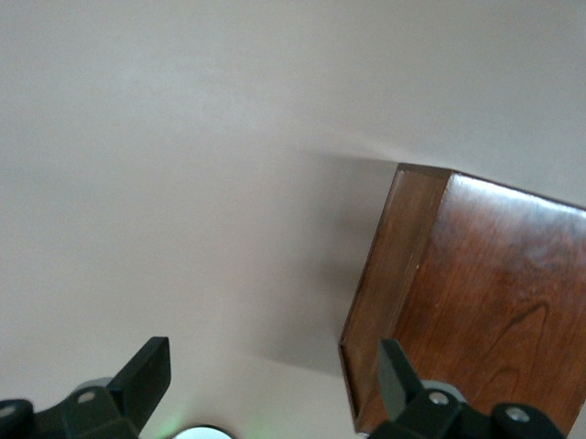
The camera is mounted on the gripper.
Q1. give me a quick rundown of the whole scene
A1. A polished brown wooden piece with visible grain takes up the right side, tilted in the view and casting a soft shadow on a plain pale surface. Black gripper parts with screws poke in from the bottom left and bottom right. A bright white rounded shape is partly cut off at the bottom edge between them.

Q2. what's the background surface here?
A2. It's a plain, smooth off-white surface.

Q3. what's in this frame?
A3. A glossy reddish-brown wooden box-like object sits on the right against a plain pale surface, with two black gripper fingers at the bottom edge.

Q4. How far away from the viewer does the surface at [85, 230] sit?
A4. about 61.8 centimeters

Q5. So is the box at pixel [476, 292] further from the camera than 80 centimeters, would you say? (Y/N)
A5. N

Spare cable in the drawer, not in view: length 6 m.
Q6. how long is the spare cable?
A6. The spare cable is 6 m long.

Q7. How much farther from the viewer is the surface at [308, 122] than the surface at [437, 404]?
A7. about 47.5 centimeters

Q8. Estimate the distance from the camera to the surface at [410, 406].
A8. about 10.5 centimeters

